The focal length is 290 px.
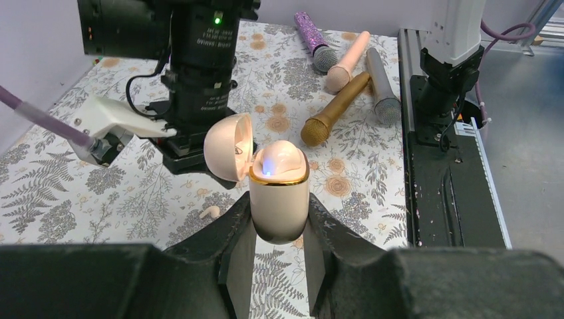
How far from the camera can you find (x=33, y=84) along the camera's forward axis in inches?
22.31

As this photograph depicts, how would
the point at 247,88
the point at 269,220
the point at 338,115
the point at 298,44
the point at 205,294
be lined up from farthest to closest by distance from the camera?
1. the point at 298,44
2. the point at 247,88
3. the point at 338,115
4. the point at 269,220
5. the point at 205,294

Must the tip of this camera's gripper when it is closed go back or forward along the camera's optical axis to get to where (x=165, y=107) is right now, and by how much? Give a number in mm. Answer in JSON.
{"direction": "forward", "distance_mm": 131}

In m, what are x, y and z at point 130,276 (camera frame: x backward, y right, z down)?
(-0.033, -0.018, 0.013)

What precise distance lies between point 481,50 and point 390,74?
22.3cm

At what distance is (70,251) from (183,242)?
5.1cm

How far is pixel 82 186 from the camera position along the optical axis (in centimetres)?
46.9

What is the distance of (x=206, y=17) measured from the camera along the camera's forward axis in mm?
224

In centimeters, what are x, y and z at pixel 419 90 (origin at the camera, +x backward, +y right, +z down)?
(-59.8, 28.6, -15.1)

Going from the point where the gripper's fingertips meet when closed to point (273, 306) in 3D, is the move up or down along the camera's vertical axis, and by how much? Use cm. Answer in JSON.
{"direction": "down", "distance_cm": 16.4}

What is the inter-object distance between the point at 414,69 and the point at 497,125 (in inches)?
8.31

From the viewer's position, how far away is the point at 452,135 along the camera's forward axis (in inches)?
20.63

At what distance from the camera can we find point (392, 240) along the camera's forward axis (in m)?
0.41

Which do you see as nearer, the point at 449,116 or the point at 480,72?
the point at 449,116

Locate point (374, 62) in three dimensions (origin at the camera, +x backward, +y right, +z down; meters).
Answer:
(-0.630, 0.202, -0.222)

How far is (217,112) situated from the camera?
0.910 feet

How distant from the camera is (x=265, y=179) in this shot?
0.10 m

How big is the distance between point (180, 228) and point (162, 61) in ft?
0.86

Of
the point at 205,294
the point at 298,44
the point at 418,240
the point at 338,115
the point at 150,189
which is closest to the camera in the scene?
the point at 205,294

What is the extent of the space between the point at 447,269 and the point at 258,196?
7.3 cm

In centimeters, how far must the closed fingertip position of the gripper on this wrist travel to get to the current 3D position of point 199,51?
15.7

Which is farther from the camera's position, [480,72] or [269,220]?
[480,72]

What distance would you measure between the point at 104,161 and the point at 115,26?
0.10 m

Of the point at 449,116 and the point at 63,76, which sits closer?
the point at 449,116

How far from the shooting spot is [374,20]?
0.76 m

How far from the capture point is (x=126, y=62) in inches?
26.73

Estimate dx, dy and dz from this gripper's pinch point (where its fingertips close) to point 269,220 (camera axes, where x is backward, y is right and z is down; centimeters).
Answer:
(4.8, -0.3, 0.2)
